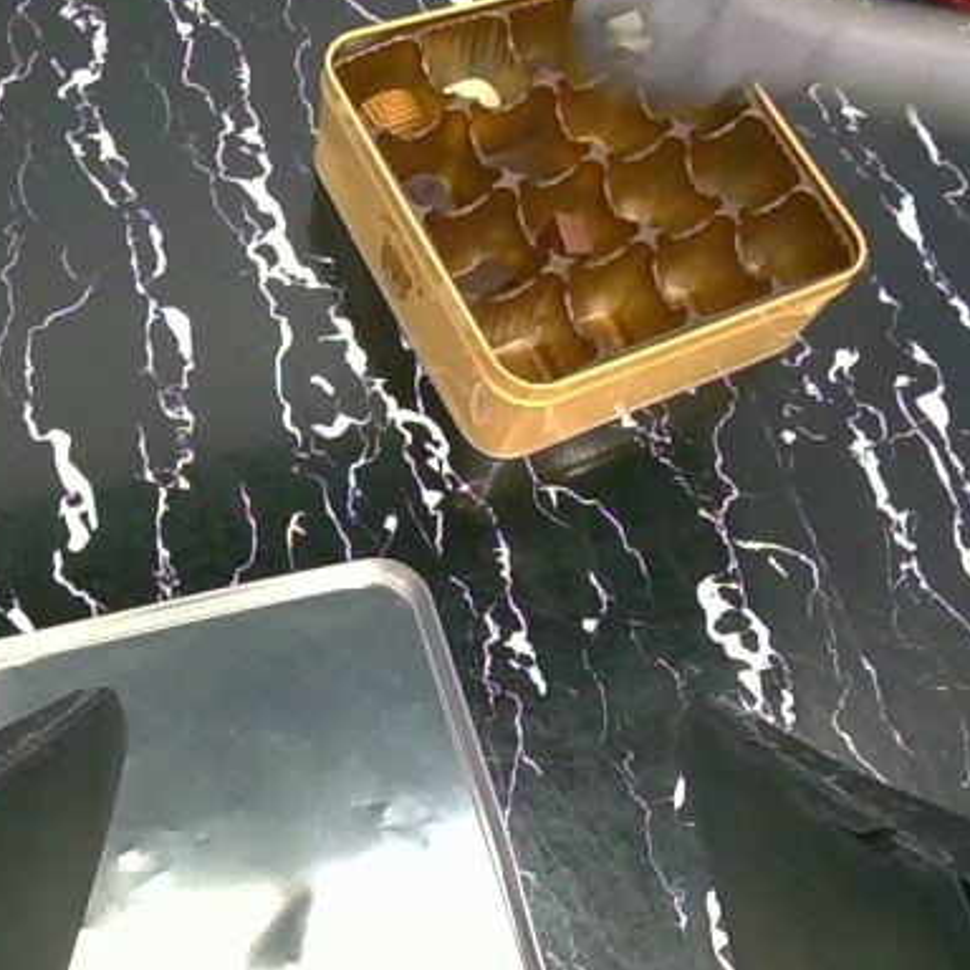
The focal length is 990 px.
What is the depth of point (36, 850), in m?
0.12
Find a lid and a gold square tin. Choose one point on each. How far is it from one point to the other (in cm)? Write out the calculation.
Lid: pixel (306, 943), depth ≈ 34.3 cm
Gold square tin: pixel (589, 248), depth ≈ 41.3 cm
Gap across the image ≈ 29.0 cm
Depth gap = 41.3 - 34.3 = 7.0 cm
Total distance = √(gap across the image² + depth gap²) = √(29.0² + 7.0²) = 29.8 cm
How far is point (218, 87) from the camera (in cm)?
45.6
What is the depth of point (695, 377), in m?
0.43
